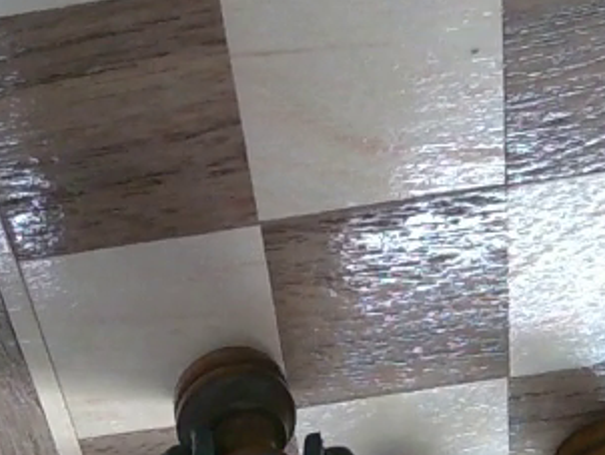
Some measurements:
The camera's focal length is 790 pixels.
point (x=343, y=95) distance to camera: 4 inches
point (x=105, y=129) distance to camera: 4 inches
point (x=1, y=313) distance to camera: 4 inches
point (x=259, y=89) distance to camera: 4 inches
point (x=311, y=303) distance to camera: 4 inches
